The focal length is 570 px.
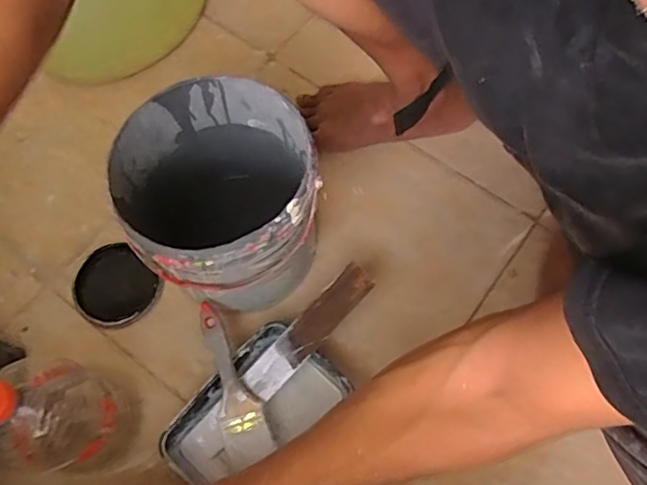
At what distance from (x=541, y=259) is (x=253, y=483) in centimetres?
40.4

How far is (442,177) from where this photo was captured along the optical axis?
0.684 meters

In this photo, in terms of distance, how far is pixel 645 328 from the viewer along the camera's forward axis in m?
0.243

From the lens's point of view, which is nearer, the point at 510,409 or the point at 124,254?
the point at 510,409

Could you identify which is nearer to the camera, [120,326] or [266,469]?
[266,469]

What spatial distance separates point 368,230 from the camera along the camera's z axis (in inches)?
26.16

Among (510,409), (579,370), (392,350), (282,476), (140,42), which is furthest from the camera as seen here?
(140,42)

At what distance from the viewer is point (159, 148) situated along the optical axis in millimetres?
563

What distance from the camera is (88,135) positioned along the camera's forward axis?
0.706m

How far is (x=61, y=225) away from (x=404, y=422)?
0.492m

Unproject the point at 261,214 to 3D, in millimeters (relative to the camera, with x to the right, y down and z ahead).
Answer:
(-64, -29, 592)

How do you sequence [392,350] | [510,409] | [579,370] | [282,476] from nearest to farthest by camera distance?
[579,370], [510,409], [282,476], [392,350]

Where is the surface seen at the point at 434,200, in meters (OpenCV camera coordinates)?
(0.131, -0.050, 0.674)

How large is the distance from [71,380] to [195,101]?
313 millimetres

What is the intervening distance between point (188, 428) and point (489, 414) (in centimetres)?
34.5

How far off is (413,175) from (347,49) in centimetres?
20.2

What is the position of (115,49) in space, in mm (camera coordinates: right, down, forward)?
(-264, -246, 725)

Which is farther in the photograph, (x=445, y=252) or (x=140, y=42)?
(x=140, y=42)

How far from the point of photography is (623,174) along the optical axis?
1.008ft

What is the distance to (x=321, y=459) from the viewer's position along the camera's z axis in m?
0.392

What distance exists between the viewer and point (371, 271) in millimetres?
646

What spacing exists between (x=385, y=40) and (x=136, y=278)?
0.366 meters

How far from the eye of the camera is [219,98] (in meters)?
0.544
